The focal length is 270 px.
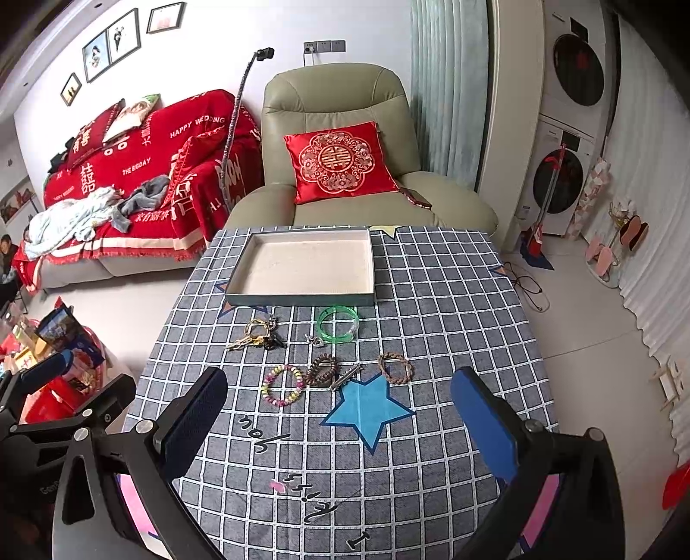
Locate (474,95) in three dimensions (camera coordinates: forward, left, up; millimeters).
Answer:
(732, -546, 794)

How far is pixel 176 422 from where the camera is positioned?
0.229ft

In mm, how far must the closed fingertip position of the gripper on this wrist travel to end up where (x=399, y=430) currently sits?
272

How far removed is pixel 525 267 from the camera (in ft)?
4.329

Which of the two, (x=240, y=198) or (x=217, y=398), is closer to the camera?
(x=217, y=398)

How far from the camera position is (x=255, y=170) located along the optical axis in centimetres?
138.7

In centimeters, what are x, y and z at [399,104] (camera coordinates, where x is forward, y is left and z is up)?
(104.6, -30.6, 94.6)

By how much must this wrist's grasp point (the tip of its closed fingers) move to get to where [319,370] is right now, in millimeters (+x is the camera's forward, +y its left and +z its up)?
(279, 30, -85)

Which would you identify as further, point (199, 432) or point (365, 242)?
point (365, 242)

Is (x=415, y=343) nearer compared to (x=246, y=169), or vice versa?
(x=415, y=343)

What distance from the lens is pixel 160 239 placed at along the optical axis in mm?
1050

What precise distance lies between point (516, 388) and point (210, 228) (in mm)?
1155

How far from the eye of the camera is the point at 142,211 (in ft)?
3.533

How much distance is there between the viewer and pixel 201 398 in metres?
0.088

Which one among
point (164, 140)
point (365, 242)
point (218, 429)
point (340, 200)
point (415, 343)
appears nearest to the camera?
point (218, 429)

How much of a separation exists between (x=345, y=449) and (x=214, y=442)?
19.8 centimetres

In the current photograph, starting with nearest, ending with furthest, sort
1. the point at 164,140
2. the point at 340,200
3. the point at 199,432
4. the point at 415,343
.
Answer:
the point at 199,432 → the point at 415,343 → the point at 340,200 → the point at 164,140

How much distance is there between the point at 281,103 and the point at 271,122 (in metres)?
0.115

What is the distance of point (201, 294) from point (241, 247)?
171mm

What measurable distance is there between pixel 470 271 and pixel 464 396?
51.3 cm

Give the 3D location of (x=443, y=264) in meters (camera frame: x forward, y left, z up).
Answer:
(0.558, -0.234, 0.066)

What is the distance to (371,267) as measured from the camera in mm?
534

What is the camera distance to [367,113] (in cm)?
106.0

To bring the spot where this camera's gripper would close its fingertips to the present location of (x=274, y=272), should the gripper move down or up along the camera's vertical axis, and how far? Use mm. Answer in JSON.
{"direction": "up", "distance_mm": 84}

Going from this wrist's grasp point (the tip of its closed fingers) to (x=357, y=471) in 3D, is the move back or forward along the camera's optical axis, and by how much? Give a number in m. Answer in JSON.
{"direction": "forward", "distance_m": 0.169}

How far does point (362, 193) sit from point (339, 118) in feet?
1.510

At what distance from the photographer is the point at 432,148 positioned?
45.91 inches
